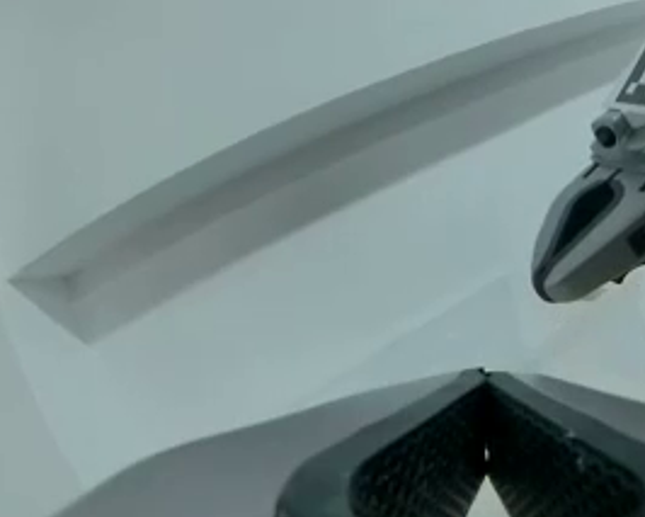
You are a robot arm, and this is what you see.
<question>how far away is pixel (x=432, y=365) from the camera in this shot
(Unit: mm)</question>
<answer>718 mm</answer>
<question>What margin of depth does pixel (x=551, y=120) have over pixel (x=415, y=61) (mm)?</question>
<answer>112 mm</answer>
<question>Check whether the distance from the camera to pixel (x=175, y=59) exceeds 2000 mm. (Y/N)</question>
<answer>N</answer>
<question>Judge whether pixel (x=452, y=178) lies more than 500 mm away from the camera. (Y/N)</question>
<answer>Y</answer>
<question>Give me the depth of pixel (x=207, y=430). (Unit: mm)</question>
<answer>783 mm</answer>
